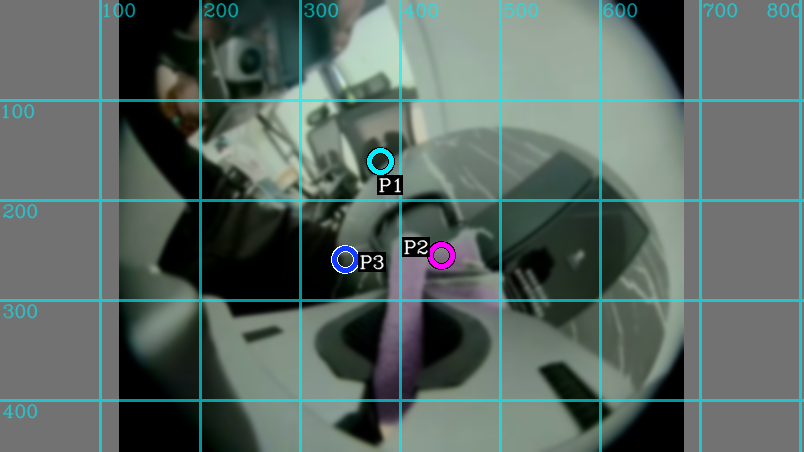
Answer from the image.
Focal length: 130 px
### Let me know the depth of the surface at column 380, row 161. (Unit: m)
0.895 m

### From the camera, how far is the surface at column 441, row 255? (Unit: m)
0.097 m

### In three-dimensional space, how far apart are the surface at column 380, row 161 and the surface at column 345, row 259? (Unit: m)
0.856 m

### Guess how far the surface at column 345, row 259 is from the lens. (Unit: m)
0.215 m

